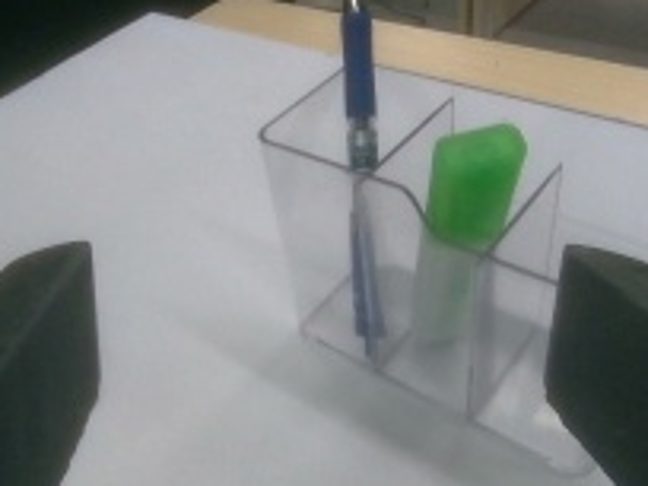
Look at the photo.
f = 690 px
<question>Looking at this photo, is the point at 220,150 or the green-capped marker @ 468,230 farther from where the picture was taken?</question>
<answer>The point at 220,150</answer>
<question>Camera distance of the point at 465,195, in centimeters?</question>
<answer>19.3 centimeters</answer>
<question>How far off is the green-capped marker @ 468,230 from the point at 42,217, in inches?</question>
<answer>10.7 inches</answer>
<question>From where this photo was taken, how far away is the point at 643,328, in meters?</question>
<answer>0.083 meters</answer>
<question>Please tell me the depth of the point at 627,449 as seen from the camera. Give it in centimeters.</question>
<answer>8.7 centimeters</answer>
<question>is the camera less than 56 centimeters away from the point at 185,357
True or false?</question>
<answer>True</answer>
